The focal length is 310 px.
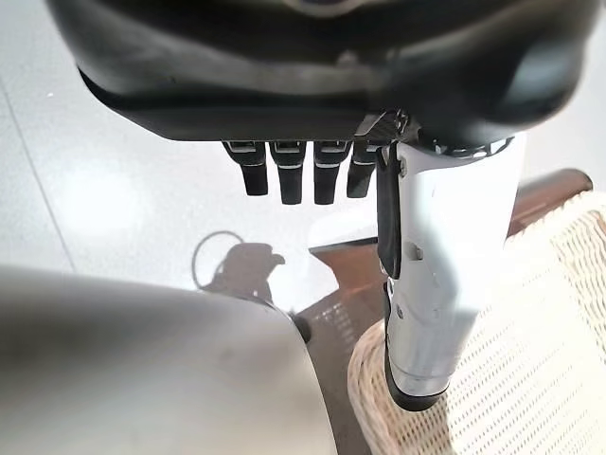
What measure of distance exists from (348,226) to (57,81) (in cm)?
62.7

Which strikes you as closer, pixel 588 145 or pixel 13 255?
pixel 13 255

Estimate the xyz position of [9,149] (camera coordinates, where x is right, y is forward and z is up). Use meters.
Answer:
(-0.522, 0.528, 0.126)

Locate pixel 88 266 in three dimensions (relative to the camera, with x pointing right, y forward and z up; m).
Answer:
(-0.376, 0.519, -0.075)

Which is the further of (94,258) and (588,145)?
(588,145)

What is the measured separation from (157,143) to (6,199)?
0.256 m

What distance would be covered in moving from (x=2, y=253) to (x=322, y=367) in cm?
57.2

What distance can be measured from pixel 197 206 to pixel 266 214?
132mm

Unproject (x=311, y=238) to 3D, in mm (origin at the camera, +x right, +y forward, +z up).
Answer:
(-1, 631, -33)

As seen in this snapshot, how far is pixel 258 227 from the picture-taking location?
60.8 cm

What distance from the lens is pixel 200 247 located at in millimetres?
572

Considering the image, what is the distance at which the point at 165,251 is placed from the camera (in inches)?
21.82

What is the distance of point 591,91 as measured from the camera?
0.767 meters

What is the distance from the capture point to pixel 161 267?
1.795 ft

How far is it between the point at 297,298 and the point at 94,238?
374mm

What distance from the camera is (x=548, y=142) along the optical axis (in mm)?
695

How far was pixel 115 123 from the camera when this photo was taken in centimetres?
58.4

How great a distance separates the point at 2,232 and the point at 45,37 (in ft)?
1.259

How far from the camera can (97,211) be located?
541 mm

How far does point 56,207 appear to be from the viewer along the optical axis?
52.6cm

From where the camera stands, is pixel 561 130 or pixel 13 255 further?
pixel 561 130
